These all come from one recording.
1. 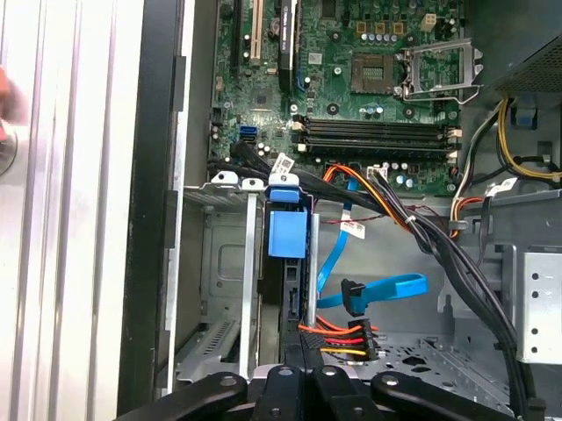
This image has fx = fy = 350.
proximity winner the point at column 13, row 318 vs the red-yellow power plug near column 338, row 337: red-yellow power plug near column 338, row 337
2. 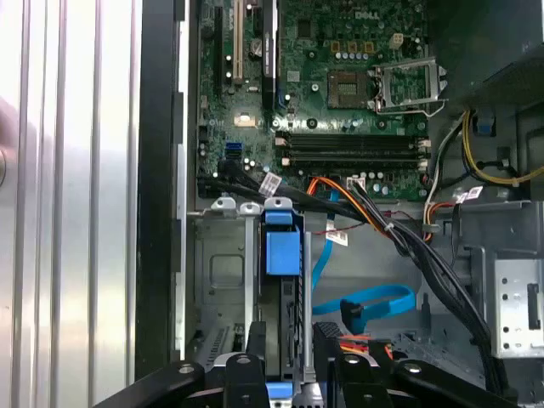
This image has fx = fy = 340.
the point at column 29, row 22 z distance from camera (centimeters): 37.4
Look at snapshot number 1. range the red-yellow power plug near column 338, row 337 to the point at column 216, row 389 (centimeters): 11.3
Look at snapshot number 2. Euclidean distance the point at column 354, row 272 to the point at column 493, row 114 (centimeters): 22.2
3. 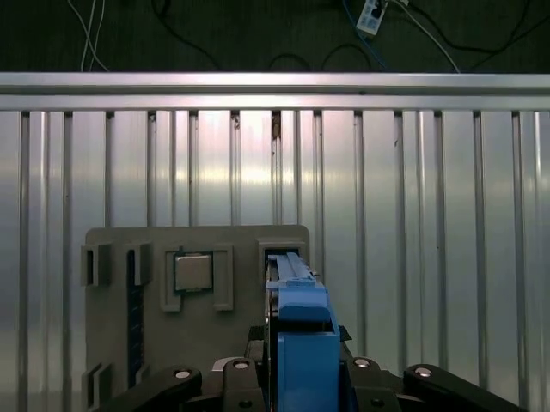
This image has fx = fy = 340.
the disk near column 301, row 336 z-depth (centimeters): 11.6
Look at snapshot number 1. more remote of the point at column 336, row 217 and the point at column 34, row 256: point at column 34, row 256
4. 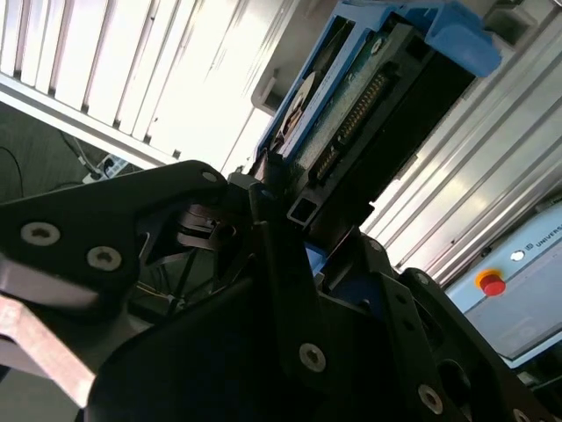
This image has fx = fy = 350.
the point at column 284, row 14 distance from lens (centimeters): 36.0
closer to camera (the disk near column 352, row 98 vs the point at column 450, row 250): disk near column 352, row 98
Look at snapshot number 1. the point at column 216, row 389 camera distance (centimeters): 10.4
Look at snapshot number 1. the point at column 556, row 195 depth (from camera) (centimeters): 20.7
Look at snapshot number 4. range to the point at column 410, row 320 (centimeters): 8.8
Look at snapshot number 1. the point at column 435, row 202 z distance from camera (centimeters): 34.4
